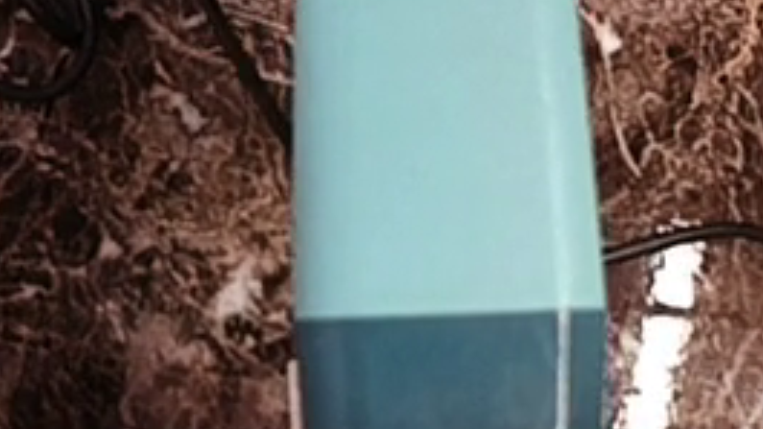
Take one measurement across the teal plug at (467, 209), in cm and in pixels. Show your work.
Actual size ≈ 2.6 cm
Edge pixels: (293, 215), (596, 206)
Size in the image = sqrt((596 - 293)^2 + (215 - 206)^2) = 303 px
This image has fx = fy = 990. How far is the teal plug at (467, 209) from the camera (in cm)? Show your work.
Distance = focal length * actual size / size in the image = 990 * 2.6 / 303 = 8.5 cm
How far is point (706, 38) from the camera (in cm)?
25.2
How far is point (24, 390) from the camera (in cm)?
20.6
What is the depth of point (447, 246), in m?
0.08
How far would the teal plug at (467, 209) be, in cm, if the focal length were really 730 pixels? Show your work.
Distance = focal length * actual size / size in the image = 730 * 2.6 / 303 = 6.3 cm
